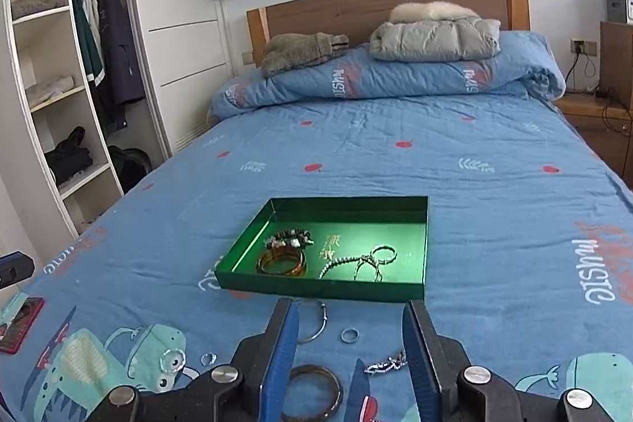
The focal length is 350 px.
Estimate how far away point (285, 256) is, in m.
0.54
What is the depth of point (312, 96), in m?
1.46
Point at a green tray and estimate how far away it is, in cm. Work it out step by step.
Pixel: (346, 226)
Endpoints: (230, 249), (425, 249)
Apparent span = 425 - 230 = 195 px
Actual span ≈ 30.8 cm
Depth = focal length × actual span / apparent span = 350 × 30.8 / 195 = 55.3 cm
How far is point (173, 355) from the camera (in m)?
0.40
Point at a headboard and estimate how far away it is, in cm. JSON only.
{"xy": [353, 13], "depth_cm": 165.9}
